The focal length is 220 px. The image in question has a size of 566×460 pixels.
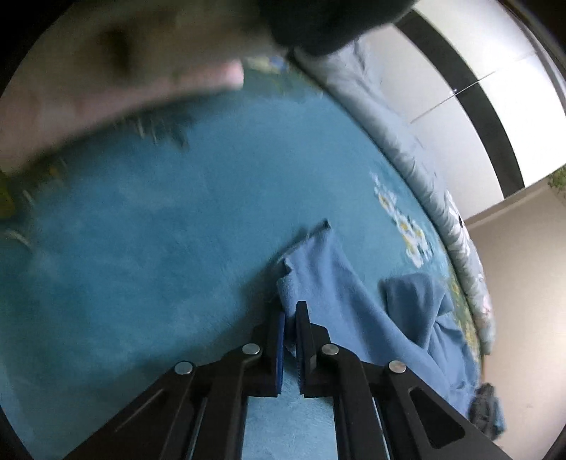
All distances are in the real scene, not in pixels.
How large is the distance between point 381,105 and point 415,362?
615mm

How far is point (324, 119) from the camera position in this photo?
327 millimetres

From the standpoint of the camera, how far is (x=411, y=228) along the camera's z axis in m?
0.384

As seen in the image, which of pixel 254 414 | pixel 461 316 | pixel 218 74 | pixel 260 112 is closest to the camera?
pixel 254 414

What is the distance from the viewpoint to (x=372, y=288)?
0.215m

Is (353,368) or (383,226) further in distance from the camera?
(383,226)

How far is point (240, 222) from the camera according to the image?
0.466 feet

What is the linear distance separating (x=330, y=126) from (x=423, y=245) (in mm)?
305

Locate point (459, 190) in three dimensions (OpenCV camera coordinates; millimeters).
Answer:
(1506, -509, 1405)

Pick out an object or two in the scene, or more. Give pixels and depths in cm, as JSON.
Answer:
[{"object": "soft light-blue fleece trousers", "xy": [340, 293], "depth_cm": 16.9}, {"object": "pale grey daisy-print quilt", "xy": [406, 151], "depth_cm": 45.1}]

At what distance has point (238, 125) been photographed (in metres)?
0.179

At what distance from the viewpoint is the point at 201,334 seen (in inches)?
3.92

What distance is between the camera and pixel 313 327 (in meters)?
0.098

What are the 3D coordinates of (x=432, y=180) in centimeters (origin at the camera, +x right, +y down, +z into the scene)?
(41.6, -19.7, 49.6)

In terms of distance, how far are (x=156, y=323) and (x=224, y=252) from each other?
58 millimetres

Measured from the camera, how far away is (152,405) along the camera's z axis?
4.6 cm

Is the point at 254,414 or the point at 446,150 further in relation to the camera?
the point at 446,150

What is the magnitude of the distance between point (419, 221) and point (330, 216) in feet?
1.157
